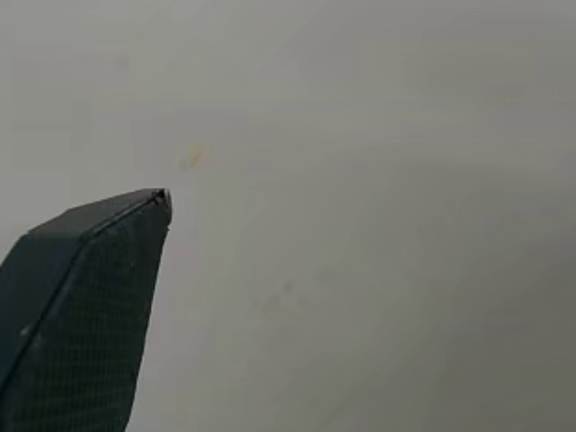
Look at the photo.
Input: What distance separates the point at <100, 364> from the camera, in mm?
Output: About 78 millimeters.
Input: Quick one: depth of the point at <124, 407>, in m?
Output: About 0.085 meters.
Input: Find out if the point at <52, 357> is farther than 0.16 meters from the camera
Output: no
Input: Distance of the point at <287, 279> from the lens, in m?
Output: The depth is 0.135 meters.
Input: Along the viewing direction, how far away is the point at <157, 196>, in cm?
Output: Roughly 10.2 centimeters from the viewpoint.
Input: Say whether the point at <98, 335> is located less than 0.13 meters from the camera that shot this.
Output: yes
